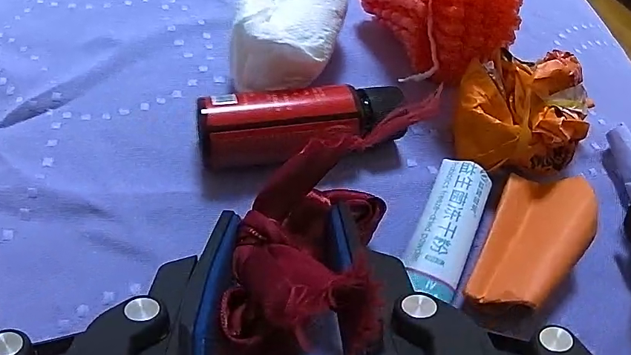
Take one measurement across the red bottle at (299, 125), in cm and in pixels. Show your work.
Real size ≈ 6.1 cm
Edges: (197, 136), (385, 117)
Apparent size = √((385 − 197)² + (136 − 117)²) = 189 px
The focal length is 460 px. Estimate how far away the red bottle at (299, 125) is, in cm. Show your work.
Distance from the camera = focal length × real size / apparent size = 460 × 6.1 / 189 = 14.8 cm
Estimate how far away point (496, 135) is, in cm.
14.3
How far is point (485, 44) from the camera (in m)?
0.155
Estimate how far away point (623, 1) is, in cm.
159.7
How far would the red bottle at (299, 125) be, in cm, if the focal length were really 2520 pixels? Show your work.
Distance from the camera = focal length × real size / apparent size = 2520 × 6.1 / 189 = 81.3 cm
